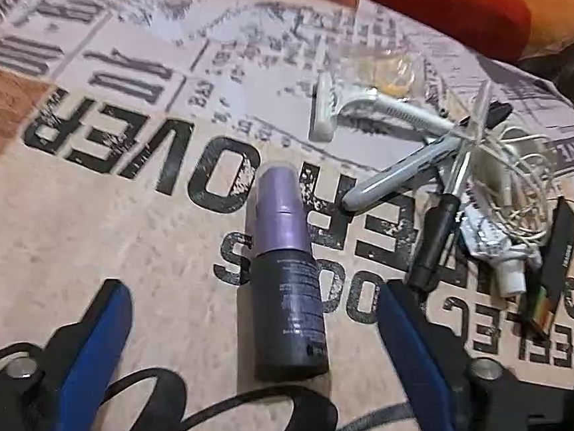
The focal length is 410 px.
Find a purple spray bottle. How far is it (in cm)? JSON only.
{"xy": [285, 285], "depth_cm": 13.5}
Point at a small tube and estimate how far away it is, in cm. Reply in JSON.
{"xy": [497, 248], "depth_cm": 17.1}
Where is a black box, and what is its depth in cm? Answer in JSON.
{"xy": [557, 258], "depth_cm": 16.5}
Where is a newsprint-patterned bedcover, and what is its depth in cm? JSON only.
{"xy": [54, 185], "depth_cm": 17.0}
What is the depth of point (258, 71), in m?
0.228
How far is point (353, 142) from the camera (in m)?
0.207
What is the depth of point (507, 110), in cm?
20.9
